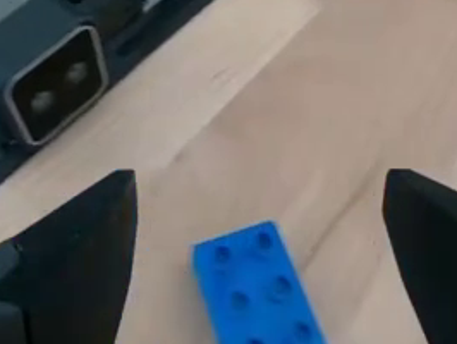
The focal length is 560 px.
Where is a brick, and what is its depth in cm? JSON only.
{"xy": [255, 289], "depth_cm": 18.8}
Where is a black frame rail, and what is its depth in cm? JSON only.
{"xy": [191, 4], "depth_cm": 28.1}
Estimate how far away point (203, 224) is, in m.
0.220
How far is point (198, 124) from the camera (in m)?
0.243
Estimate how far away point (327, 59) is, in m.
0.266
